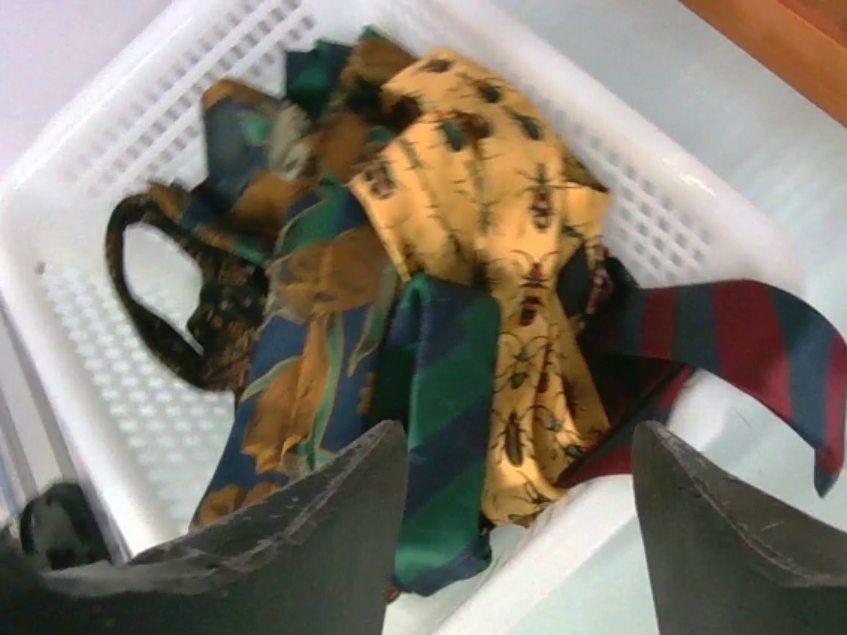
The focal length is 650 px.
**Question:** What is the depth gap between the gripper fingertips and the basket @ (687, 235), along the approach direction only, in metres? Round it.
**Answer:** The basket @ (687, 235) is 0.11 m ahead.

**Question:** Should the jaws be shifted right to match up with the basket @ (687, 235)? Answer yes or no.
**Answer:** yes

